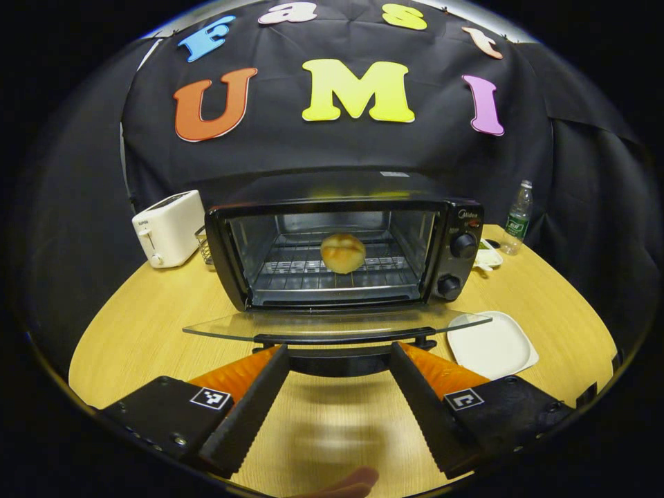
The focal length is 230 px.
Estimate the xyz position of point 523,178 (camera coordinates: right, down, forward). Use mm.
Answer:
(697, -306, 543)

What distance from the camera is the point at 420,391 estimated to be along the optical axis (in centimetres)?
8.1

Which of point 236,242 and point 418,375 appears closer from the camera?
point 418,375

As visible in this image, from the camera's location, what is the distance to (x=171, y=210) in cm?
38.8

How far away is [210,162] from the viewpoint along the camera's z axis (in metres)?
0.536

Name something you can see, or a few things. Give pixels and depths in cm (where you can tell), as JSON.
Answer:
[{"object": "empty white plate", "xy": [492, 342], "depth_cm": 22.2}, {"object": "round wooden table", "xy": [132, 332]}, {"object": "round bun", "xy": [343, 252], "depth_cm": 29.5}, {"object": "water bottle", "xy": [516, 218]}, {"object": "black electric oven", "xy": [463, 238], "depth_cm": 21.7}, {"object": "white toaster", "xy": [170, 228], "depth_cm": 39.1}]

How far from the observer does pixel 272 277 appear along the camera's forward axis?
333 millimetres

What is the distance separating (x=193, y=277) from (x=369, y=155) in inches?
21.65

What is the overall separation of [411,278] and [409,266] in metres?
0.027

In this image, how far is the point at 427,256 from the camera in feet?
0.830

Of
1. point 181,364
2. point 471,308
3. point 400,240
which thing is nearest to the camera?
point 181,364

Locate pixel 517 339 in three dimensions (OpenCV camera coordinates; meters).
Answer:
(0.269, 0.149, 0.211)

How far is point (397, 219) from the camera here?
38.1cm

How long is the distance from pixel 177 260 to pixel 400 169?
634mm

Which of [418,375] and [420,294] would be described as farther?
[420,294]

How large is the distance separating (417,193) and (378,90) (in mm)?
498

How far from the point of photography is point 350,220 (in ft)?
1.464

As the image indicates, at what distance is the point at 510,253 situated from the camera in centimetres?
41.2
